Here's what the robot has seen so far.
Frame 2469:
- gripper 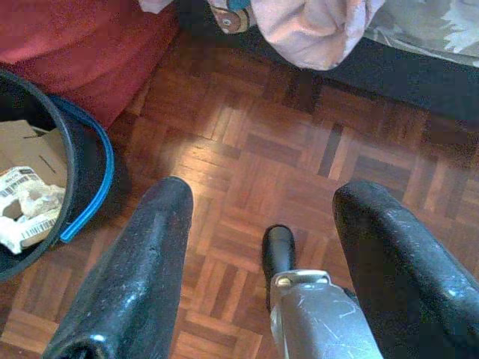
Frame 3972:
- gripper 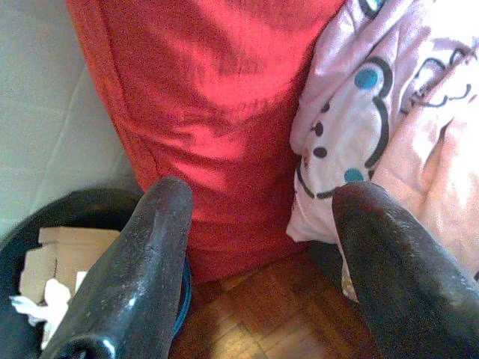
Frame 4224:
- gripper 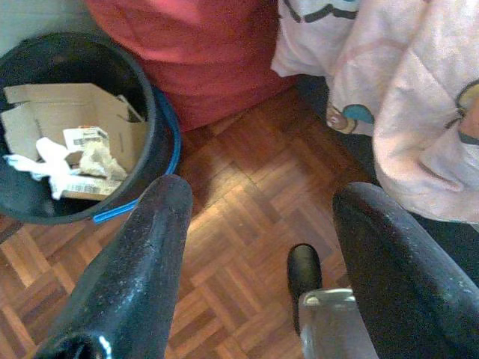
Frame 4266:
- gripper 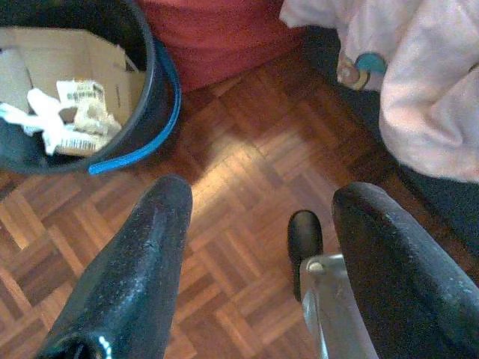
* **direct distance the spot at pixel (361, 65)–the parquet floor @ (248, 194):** 0.357 m
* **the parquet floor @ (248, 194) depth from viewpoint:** 0.663 m
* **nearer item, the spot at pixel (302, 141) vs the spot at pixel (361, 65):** The spot at pixel (361, 65)
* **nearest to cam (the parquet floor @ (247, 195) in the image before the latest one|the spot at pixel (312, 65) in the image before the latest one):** The spot at pixel (312, 65) in the image before the latest one
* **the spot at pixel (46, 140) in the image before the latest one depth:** 0.564 m
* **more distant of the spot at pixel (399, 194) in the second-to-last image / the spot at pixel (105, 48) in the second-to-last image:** The spot at pixel (105, 48) in the second-to-last image
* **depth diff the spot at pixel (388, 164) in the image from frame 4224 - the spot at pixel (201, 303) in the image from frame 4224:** -0.274 m
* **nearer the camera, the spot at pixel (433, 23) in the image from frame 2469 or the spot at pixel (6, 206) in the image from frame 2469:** The spot at pixel (433, 23) in the image from frame 2469
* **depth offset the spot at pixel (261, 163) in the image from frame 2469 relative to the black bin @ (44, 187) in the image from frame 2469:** 0.123 m
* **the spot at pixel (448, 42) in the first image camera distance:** 0.431 m
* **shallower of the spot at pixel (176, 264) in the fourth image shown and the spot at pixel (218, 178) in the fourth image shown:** The spot at pixel (176, 264) in the fourth image shown
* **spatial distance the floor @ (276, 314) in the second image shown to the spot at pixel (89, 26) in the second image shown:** 0.623 m
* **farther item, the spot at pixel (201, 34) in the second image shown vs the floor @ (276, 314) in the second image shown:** The floor @ (276, 314) in the second image shown
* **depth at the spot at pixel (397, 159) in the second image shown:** 0.365 m
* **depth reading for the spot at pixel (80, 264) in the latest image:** 0.671 m
